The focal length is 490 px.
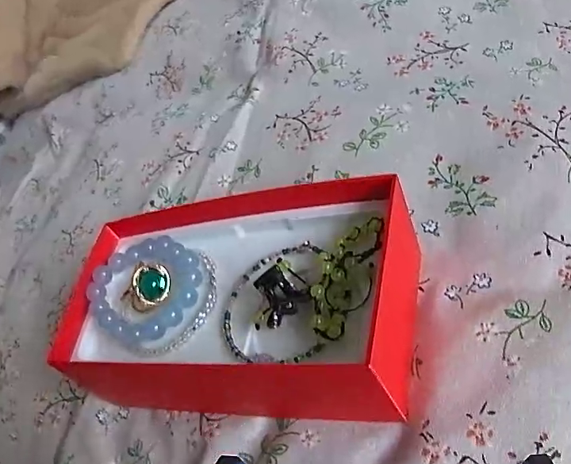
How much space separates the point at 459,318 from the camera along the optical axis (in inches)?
8.29

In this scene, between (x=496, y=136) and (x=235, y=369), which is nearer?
(x=235, y=369)

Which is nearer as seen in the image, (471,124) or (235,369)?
(235,369)

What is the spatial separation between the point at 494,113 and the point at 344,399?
20.3cm

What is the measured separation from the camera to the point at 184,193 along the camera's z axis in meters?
0.359

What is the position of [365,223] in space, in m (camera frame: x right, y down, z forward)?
(0.035, -0.004, 0.211)

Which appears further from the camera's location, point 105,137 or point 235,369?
point 105,137

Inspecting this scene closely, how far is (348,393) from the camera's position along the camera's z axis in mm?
177

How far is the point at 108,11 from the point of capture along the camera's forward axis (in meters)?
0.655

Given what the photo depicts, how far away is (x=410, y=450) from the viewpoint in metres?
0.180

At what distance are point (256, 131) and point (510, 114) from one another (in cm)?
18.4

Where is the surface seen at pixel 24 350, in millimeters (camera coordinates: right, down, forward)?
(-210, 79, 338)

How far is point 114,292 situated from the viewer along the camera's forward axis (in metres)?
0.265

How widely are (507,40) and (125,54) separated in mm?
422

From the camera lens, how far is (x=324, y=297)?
0.201m

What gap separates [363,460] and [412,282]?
8.4cm

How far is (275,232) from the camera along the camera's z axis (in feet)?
0.806

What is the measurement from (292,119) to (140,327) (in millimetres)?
193

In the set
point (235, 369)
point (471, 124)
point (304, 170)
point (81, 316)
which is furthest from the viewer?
point (304, 170)

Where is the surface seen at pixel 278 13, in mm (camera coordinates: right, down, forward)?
(-15, -207, 429)

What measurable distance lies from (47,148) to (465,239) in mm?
586

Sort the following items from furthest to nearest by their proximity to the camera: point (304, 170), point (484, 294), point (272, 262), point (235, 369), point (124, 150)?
point (124, 150) > point (304, 170) > point (272, 262) > point (484, 294) > point (235, 369)

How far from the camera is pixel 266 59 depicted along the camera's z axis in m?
0.422
